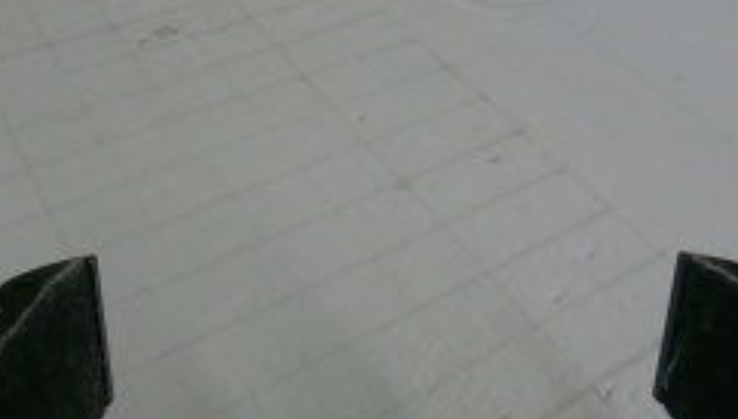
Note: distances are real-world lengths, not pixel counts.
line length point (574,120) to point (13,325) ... 19.5 centimetres.
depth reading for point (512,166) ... 21.2 centimetres.
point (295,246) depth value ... 18.2 centimetres.
